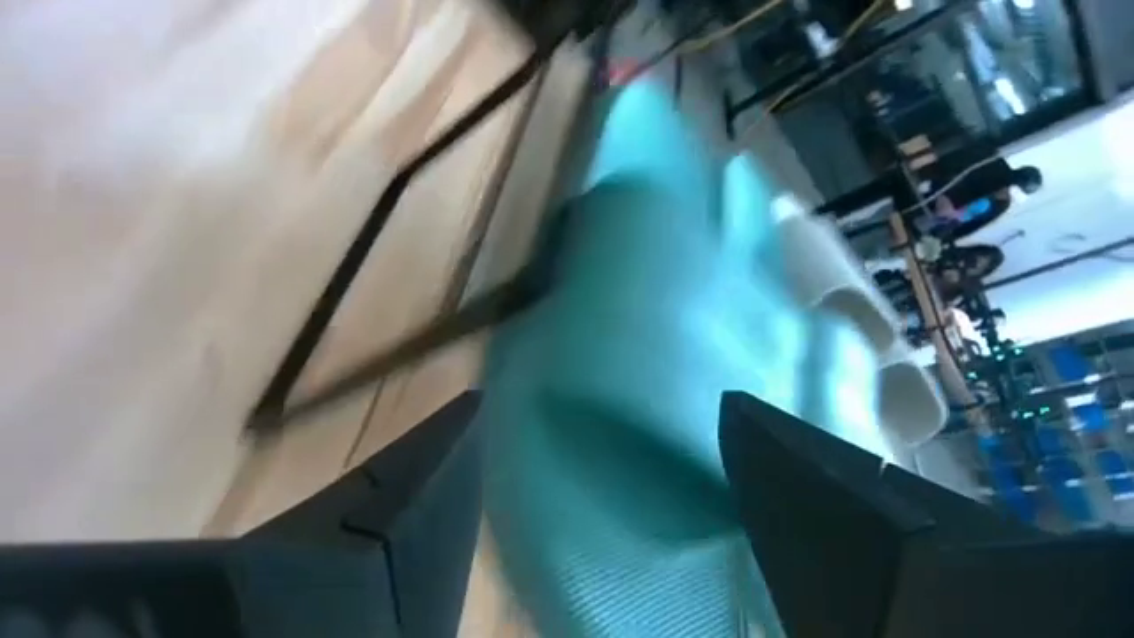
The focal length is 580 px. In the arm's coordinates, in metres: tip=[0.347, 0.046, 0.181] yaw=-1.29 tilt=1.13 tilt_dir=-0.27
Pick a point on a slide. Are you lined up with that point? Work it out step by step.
Slide: pixel (603, 353)
Where the gripper would land, going straight down: (206, 529)
Error right in the image: about 0.021 m
Error up in the image: about 0.026 m
Image right, in the arm's axes = (cos(yaw), sin(yaw)) = (cos(-1.29), sin(-1.29)) = (0.277, -0.961)
Image up, in the arm's axes = (-sin(yaw), cos(yaw)) = (0.961, 0.277)
Move = error right * image right + error up * image up = 0.021 * (0.277, -0.961) + 0.026 * (0.961, 0.277) = (0.031, -0.013) m
New position = tip + move = (0.347, 0.046) + (0.031, -0.013) = (0.378, 0.033) m
Length of the move = sqrt(0.031^2 + (-0.013)^2) = 0.034 m
Lined up (within 0.02 m)? 0.034 >= 0.02, so no
